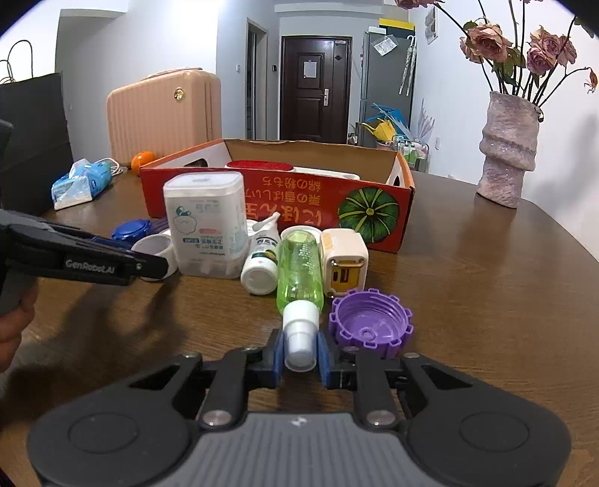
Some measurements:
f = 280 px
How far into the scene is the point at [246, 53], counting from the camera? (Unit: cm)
262.7 cm.
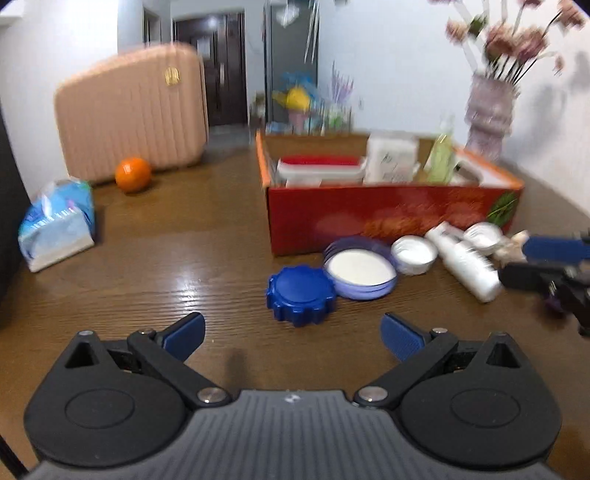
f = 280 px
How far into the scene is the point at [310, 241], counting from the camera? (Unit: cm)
24.8 cm.
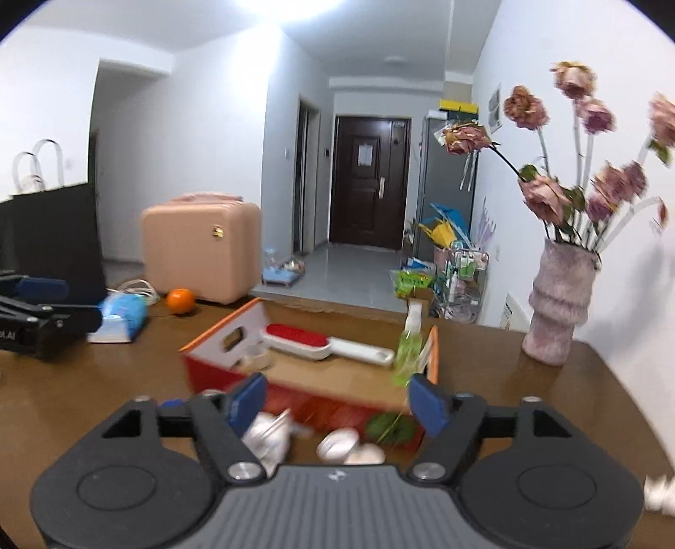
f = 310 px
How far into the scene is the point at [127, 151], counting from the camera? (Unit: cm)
286.5 cm.
